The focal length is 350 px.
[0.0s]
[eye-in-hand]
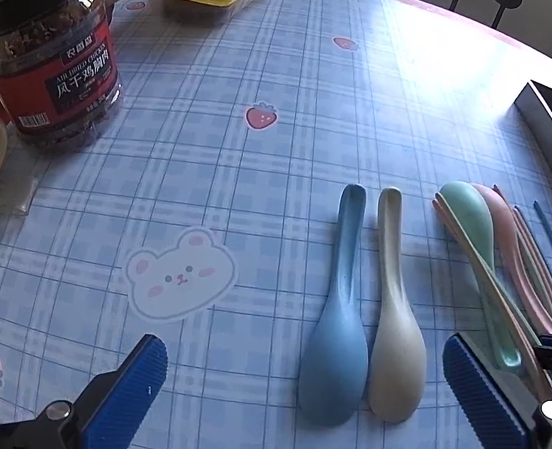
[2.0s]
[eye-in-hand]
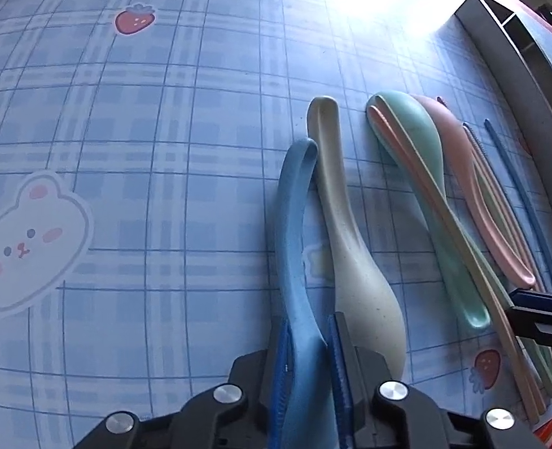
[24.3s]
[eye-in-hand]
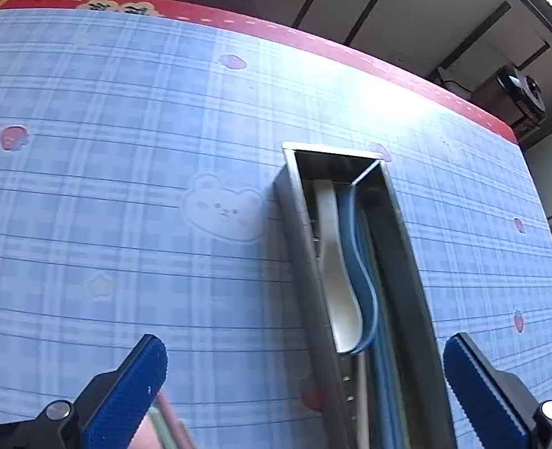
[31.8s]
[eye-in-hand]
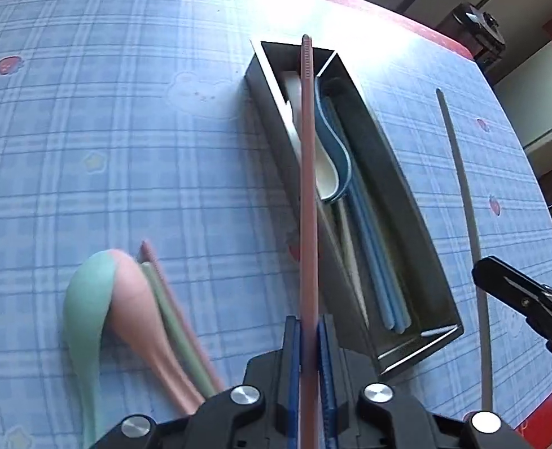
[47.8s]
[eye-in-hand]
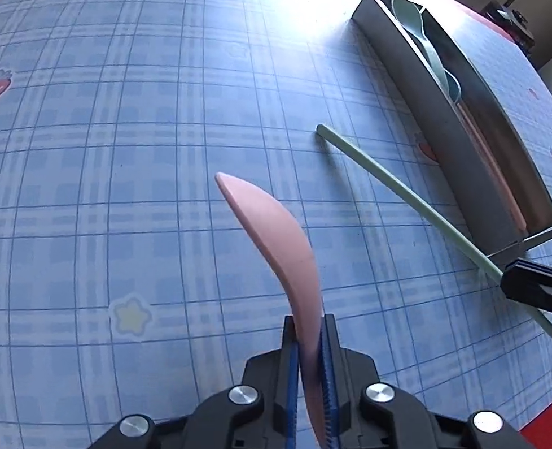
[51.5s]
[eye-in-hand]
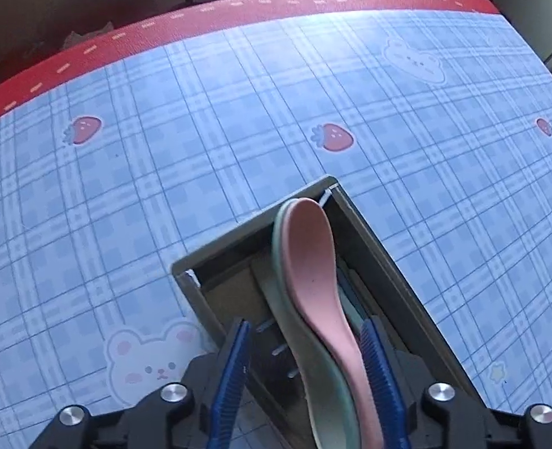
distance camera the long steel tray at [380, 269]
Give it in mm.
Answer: 173 mm
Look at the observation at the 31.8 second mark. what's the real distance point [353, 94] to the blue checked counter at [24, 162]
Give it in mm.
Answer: 280 mm
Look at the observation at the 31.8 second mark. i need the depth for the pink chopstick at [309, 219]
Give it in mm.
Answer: 132 mm
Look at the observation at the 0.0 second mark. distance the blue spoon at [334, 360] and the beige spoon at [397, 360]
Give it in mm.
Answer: 36 mm
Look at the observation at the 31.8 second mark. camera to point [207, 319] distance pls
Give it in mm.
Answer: 211 mm
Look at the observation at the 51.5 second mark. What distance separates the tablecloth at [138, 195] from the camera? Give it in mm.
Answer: 209 mm
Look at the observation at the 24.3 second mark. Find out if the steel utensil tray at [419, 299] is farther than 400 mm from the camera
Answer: No
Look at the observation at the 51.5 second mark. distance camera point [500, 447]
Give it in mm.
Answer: 55 mm
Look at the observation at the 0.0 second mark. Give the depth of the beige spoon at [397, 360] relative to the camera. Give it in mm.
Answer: 170 mm
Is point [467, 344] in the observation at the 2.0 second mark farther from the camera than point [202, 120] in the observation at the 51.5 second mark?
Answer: No
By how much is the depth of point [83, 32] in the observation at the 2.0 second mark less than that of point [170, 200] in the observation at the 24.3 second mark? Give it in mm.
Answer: 89 mm
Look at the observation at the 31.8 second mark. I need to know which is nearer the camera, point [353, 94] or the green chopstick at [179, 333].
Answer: The green chopstick at [179, 333]
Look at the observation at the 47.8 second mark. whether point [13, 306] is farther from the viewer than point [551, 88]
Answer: No
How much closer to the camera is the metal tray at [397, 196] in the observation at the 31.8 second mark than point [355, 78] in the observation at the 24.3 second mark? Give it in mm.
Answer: 129 mm
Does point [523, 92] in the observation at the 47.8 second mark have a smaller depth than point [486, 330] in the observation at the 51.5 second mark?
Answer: No
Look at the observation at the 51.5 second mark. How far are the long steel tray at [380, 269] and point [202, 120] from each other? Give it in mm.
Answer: 155 mm
